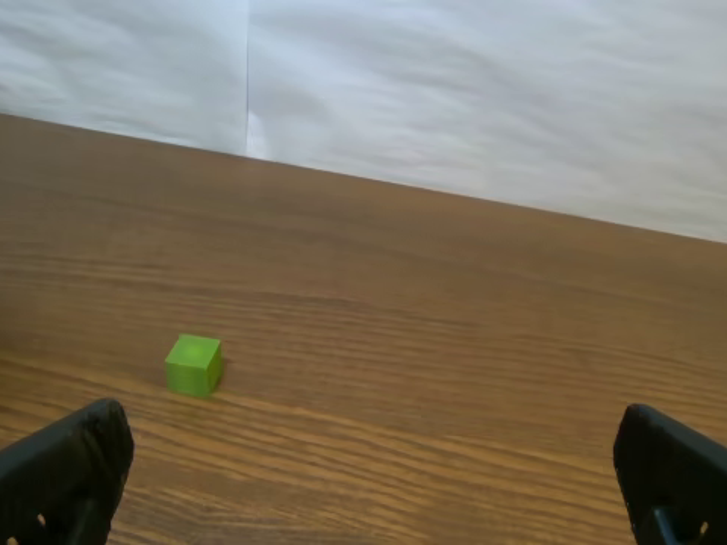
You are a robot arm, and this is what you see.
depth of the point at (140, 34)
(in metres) ~0.584 metres
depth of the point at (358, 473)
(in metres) ~0.280 metres
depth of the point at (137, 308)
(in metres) ~0.375 metres
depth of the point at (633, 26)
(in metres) ~0.511 metres
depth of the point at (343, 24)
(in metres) ~0.550 metres
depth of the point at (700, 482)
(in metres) ~0.073 metres
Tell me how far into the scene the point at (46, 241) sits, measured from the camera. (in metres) ~0.434 metres
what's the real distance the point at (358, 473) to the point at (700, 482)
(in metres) ~0.229 metres
